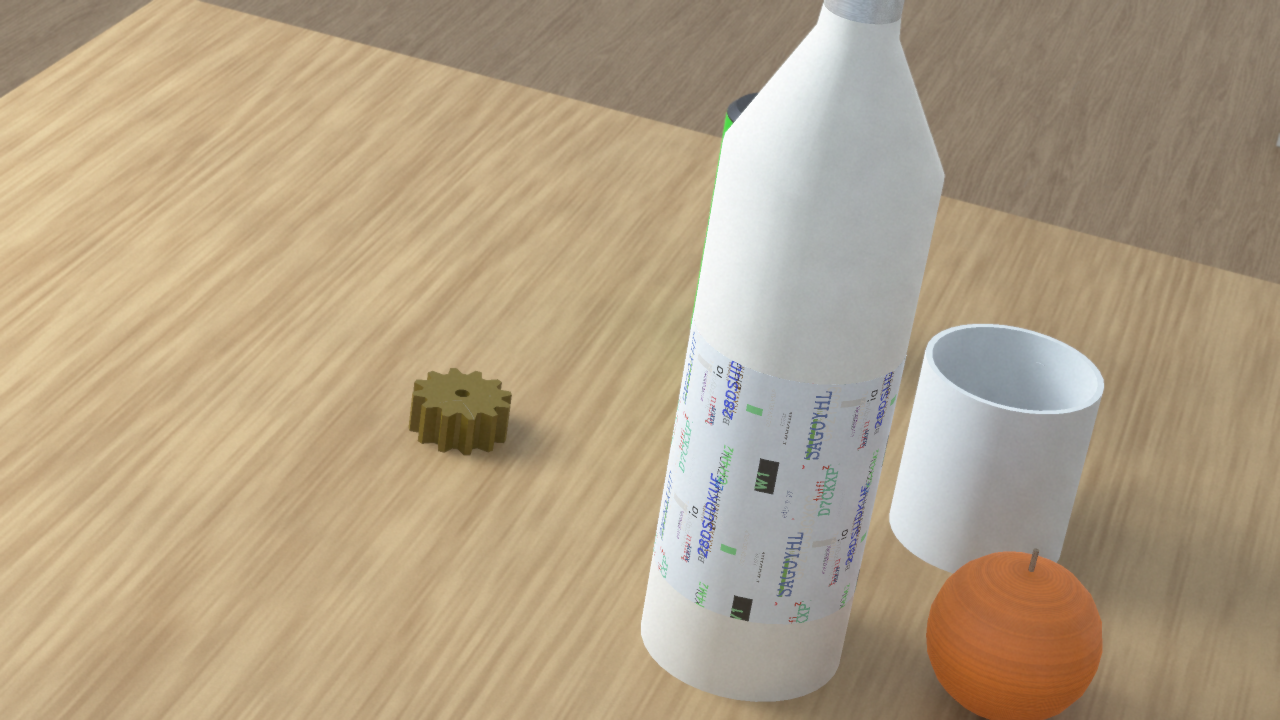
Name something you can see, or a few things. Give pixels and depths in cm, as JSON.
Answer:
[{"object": "mug", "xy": [993, 451], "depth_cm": 115.6}]

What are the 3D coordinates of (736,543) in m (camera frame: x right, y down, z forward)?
(0.039, 0.075, 1.045)

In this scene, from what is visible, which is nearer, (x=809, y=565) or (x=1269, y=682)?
(x=809, y=565)

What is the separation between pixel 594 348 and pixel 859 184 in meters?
0.382

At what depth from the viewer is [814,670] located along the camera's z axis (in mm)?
1085

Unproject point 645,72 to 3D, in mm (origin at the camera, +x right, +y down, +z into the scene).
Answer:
(8, -396, 3535)

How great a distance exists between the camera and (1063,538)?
47.47 inches

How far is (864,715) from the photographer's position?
1.083 m

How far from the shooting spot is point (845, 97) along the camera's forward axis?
968 mm

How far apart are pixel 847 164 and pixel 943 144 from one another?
2523 millimetres

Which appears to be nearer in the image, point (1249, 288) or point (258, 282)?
point (258, 282)

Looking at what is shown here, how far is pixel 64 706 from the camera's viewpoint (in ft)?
3.325

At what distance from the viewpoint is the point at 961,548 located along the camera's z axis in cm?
118.2

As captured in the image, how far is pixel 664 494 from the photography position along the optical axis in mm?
1078

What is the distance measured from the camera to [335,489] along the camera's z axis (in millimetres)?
1179

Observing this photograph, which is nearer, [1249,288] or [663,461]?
[663,461]

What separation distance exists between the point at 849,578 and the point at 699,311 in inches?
5.32

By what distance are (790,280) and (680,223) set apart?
1.616 feet
